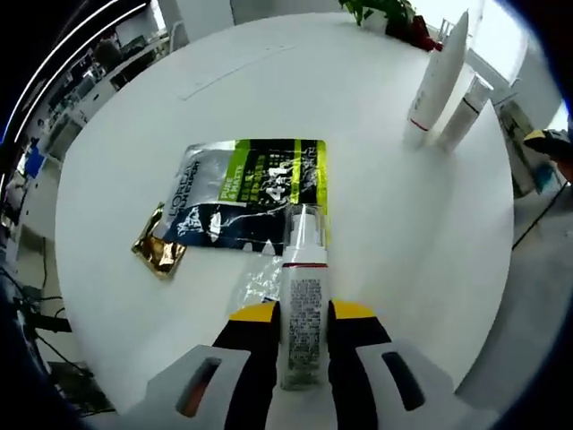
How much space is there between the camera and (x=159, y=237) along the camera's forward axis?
151mm

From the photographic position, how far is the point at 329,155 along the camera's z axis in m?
0.182

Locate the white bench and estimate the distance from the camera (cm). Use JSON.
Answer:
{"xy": [403, 225], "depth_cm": 15.2}

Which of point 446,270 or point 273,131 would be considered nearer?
point 446,270

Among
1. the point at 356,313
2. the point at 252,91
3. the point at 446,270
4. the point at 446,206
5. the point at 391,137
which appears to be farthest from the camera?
the point at 252,91

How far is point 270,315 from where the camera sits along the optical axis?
86 millimetres

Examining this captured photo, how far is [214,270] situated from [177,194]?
0.293 feet

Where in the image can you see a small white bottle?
[463, 111]

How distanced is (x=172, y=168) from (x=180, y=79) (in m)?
0.301

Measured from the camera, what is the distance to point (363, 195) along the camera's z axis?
6.46 inches

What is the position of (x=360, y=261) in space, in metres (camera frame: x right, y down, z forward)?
(0.057, 0.038, 0.143)

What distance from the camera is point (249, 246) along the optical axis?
0.147 meters

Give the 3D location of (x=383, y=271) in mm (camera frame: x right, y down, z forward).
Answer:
(77, 47, 138)

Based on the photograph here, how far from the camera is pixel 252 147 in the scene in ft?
0.612

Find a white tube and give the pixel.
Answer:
(440,75)

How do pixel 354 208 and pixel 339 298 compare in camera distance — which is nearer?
pixel 339 298

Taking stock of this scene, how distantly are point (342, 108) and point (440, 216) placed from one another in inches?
6.95

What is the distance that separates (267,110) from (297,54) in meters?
0.231

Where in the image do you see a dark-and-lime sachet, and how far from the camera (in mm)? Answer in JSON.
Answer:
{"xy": [243, 192], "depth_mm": 166}

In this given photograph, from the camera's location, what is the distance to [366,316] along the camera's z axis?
7.8 cm

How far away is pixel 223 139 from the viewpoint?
198mm

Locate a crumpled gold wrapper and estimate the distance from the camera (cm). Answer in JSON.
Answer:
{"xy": [159, 253], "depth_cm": 14.5}

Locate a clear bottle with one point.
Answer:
(303, 296)
